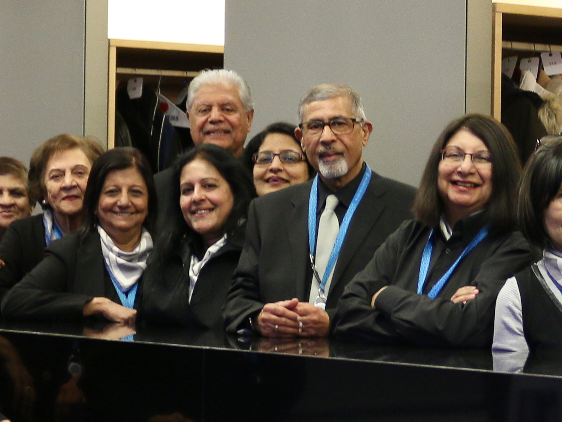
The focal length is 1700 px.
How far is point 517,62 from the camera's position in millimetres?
7359

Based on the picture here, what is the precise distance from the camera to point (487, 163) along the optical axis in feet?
13.7

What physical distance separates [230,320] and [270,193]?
1.82 feet

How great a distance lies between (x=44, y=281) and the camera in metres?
5.13

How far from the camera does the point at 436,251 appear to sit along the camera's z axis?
4240 mm

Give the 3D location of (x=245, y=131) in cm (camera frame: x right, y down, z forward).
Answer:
(-11, -26, 570)

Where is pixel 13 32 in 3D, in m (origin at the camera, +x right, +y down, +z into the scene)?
(-1.30, -0.88, 8.74)

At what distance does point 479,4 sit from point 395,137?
62cm

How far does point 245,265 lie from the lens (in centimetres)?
482

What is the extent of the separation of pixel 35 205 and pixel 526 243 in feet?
9.30

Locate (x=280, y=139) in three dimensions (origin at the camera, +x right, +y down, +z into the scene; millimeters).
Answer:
(2, -235, 5704)

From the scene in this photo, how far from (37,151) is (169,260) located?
148 cm

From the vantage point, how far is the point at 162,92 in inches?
390

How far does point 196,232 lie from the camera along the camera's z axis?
197 inches

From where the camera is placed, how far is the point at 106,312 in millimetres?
4801

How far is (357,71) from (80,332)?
2.83m

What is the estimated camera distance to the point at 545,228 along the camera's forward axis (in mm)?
3912
